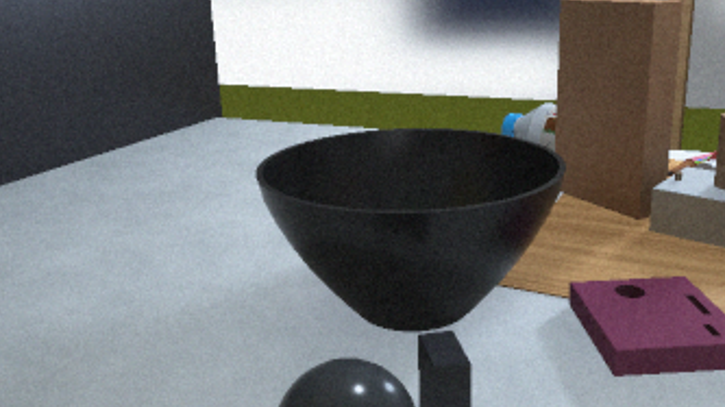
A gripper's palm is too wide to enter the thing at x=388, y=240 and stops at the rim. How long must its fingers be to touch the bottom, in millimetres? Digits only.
86

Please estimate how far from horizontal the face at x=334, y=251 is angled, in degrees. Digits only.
65

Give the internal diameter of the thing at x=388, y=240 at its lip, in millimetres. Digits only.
170

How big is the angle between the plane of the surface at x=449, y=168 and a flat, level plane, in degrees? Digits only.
66

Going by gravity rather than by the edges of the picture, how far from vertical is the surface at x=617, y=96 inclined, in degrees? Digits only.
0

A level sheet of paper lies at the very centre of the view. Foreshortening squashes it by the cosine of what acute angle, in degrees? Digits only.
71

